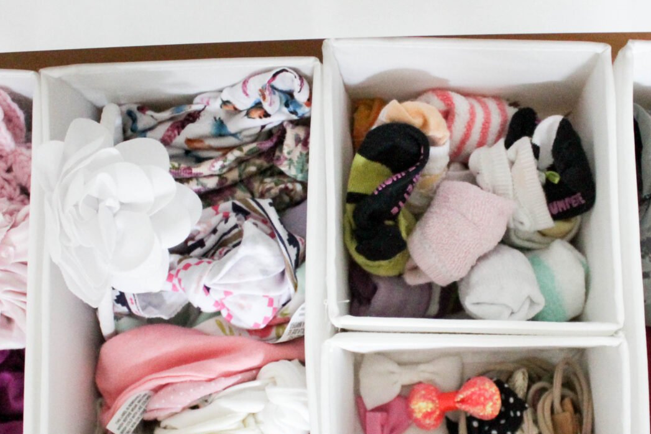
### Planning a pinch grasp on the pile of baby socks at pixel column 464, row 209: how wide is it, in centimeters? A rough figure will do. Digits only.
13

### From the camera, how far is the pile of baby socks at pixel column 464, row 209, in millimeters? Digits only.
438

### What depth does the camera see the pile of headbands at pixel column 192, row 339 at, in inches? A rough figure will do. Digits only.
18

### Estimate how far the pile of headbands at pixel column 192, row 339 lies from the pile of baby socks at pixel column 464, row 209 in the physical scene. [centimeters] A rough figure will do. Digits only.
15

